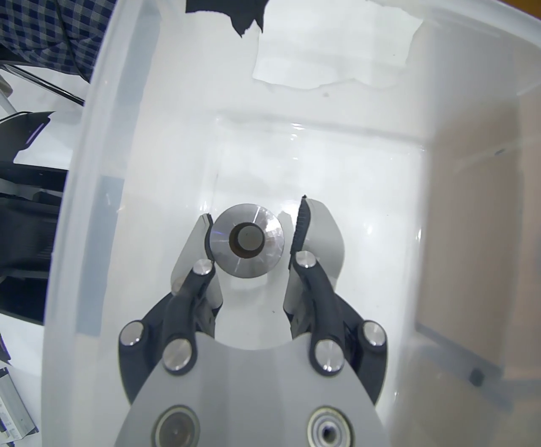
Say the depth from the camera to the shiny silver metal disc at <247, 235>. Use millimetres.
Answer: I'd say 101 millimetres.
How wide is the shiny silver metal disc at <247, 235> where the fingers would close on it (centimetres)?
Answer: Probably around 3.7 centimetres.
